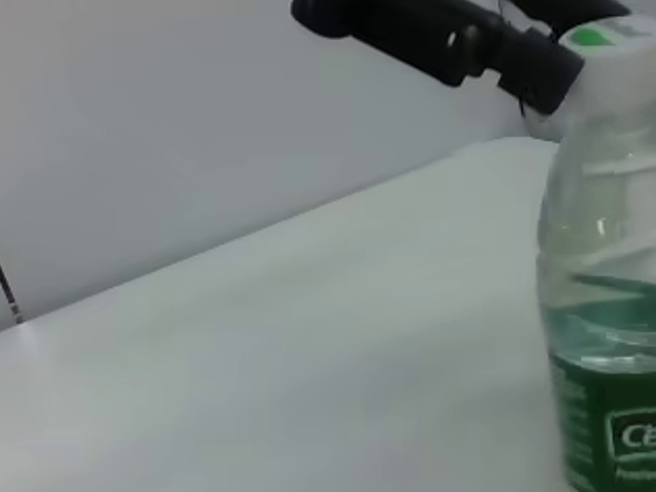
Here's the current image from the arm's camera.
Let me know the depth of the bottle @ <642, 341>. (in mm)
377

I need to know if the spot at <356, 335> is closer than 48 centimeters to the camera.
no

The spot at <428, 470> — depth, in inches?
20.2

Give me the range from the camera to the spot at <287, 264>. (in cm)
81.4

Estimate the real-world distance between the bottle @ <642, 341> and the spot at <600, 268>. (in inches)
1.0

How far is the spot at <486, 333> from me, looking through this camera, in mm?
627

